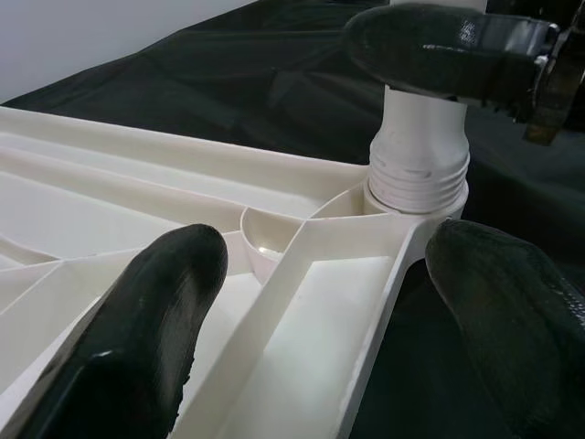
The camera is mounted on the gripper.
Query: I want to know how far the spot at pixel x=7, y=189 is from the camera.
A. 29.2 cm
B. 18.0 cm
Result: A
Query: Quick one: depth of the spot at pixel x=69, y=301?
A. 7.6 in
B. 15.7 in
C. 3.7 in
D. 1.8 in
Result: A
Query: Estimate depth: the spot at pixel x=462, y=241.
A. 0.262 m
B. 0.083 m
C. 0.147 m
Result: B
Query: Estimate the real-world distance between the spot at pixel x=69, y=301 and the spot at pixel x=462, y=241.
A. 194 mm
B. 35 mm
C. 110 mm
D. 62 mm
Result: A
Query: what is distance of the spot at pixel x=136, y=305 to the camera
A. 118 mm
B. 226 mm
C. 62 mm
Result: C
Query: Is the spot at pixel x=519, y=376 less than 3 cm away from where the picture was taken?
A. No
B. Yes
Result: A
